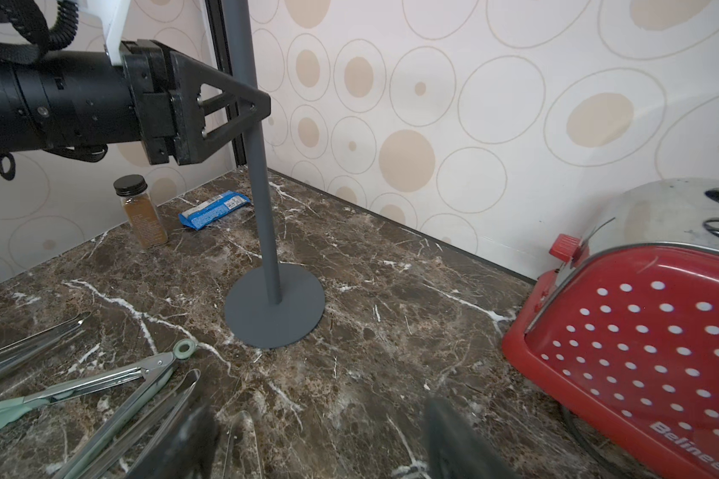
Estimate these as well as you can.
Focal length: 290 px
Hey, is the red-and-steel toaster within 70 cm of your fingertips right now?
Yes

